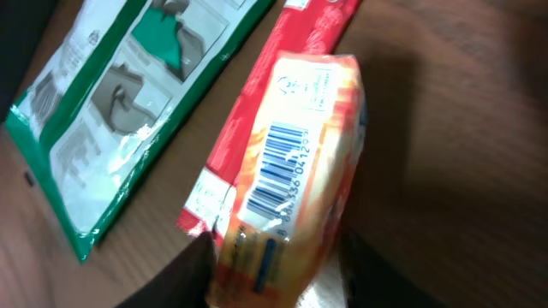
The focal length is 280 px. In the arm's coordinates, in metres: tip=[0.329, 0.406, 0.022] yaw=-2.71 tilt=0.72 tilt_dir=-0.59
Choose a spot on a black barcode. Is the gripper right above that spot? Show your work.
Black barcode: at (267, 199)
Where the gripper would land: (270, 254)
Offset right in the image ≈ 0.011 m
Offset up in the image ≈ 0.018 m
Image right, in the arm's axes = (cos(yaw), sin(yaw)) = (cos(-2.71), sin(-2.71)) = (-0.908, -0.418)
Image up, in the arm's axes = (-sin(yaw), cos(yaw)) = (0.418, -0.908)
Move = offset right × image right + offset up × image up = 0.011 × (-0.908, -0.418) + 0.018 × (0.418, -0.908) = (-0.002, -0.021) m
New position = tip + move = (0.329, 0.406) + (-0.002, -0.021) = (0.327, 0.385) m
Length of the move = √((-0.002)² + (-0.021)²) = 0.021 m
Lined up (within 0.02 m)? 0.021 ≥ 0.02, so no
